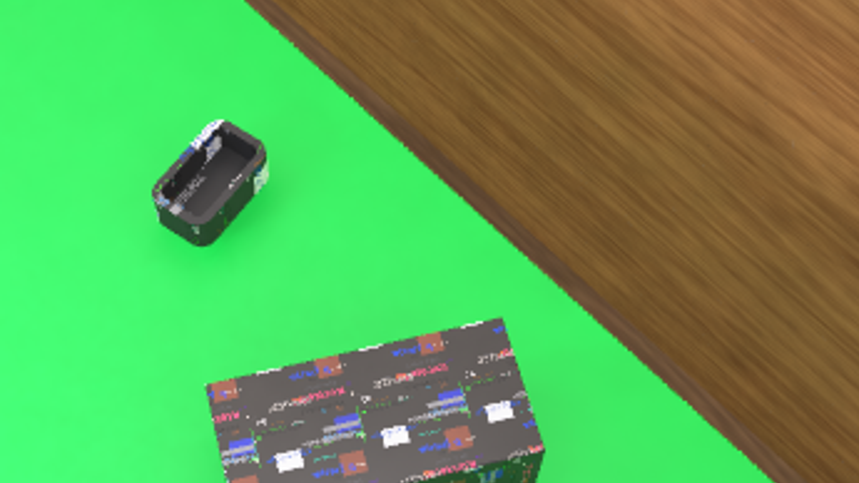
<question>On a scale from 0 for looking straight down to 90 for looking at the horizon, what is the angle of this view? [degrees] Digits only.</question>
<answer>29</answer>
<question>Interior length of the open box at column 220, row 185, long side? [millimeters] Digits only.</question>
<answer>76</answer>
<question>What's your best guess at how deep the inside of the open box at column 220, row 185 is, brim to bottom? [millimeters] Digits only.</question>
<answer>28</answer>
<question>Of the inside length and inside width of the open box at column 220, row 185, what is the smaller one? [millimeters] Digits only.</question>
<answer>40</answer>
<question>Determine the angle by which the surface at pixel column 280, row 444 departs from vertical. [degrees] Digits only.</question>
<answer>90</answer>
